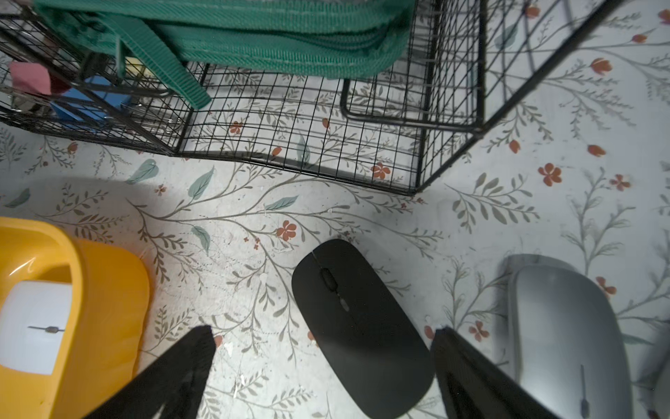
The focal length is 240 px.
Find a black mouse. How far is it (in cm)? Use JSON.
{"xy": [366, 335], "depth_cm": 15.3}
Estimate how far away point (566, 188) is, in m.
0.175
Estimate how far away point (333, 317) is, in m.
0.156
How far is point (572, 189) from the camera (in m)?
0.174
